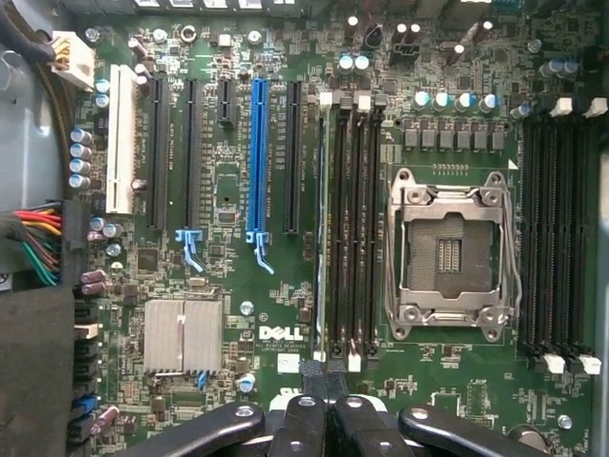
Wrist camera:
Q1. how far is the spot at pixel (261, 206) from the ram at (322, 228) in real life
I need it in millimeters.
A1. about 39 mm

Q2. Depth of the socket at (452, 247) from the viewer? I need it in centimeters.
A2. about 22.7 cm

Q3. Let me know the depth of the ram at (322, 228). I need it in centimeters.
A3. about 21.1 cm

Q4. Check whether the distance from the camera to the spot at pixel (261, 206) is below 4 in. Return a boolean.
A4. false

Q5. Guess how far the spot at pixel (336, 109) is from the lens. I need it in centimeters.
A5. about 22.6 cm

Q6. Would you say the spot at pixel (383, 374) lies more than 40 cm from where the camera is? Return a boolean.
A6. false

